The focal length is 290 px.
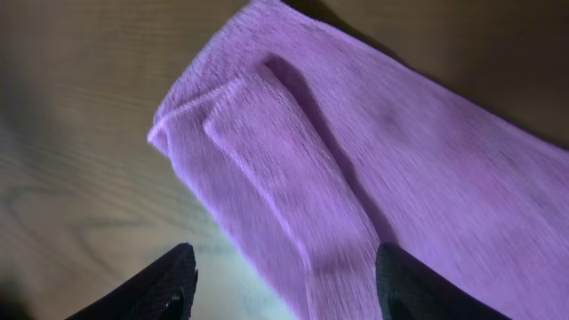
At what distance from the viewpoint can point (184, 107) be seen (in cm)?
19.5

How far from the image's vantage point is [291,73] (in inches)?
6.67

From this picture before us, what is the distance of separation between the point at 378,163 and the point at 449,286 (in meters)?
0.103

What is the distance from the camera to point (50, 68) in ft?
0.802

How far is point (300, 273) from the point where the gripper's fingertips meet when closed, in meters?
0.103

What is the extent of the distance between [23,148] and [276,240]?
0.902 ft

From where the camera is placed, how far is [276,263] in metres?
0.193

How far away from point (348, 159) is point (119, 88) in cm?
18.1

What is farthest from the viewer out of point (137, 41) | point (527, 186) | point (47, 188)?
point (47, 188)

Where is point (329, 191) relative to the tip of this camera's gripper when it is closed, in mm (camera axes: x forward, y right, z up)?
(76, 28, 15)

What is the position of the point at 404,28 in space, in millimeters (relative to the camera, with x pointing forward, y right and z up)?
(144, 61, 65)

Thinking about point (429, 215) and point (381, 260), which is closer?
point (381, 260)

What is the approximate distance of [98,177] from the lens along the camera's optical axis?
251mm

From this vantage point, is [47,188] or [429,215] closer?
[429,215]

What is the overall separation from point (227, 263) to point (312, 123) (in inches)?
4.95

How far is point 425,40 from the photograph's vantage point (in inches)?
5.58

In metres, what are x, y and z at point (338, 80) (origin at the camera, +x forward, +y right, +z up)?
(0.161, 0.032, 0.044)

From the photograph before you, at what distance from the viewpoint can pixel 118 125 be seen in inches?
9.02

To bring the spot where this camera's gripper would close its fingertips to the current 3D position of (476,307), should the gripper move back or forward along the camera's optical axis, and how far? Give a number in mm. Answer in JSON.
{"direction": "back", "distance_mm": 38}

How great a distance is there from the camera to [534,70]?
12.9cm

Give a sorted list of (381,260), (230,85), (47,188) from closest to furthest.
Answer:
(381,260) → (230,85) → (47,188)

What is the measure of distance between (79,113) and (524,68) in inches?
11.96

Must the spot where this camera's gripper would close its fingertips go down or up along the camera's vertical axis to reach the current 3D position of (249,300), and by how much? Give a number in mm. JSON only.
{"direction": "down", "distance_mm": 73}

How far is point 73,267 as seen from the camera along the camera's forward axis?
0.293 meters

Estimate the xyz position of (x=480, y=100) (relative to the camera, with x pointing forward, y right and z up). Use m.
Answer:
(0.138, 0.096, 0.028)

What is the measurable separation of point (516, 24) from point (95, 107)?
0.279 meters
